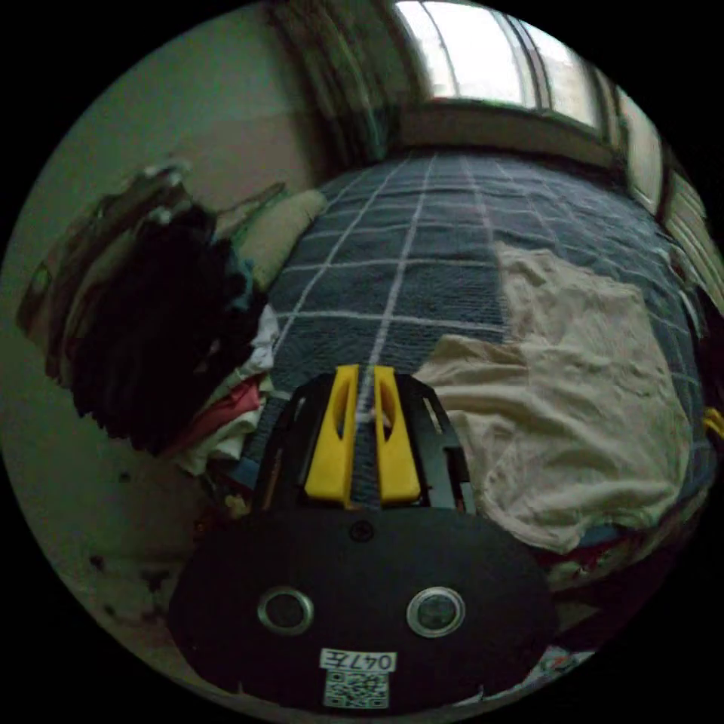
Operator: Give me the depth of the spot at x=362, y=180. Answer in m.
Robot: About 1.046 m from the camera.
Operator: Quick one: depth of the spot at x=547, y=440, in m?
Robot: Looks like 0.235 m.
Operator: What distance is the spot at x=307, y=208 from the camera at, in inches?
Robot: Close to 27.9 in.
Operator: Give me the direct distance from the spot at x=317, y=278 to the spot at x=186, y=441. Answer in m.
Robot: I get 0.529 m.
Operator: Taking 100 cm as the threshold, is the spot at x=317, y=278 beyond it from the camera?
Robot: no
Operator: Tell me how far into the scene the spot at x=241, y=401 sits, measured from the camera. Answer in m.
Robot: Depth: 0.354 m.
